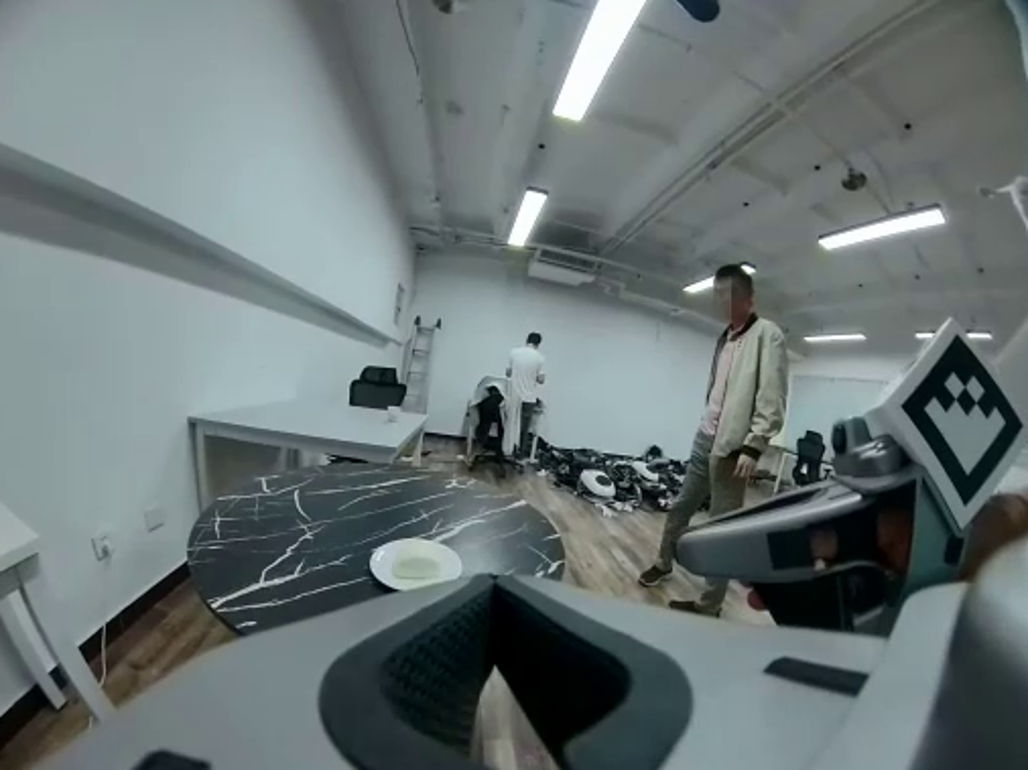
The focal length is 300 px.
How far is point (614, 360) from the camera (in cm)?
491.0
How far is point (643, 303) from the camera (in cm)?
476.9
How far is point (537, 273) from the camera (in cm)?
434.4
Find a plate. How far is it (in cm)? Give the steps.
Pixel: (413, 563)
Endpoints: (370, 564), (462, 564)
Size in the image = 462 - 370 = 92 px
Real size: about 15.5 cm
Distance from the camera = focal length * real size / size in the image = 300 * 15.5 / 92 = 50.5 cm
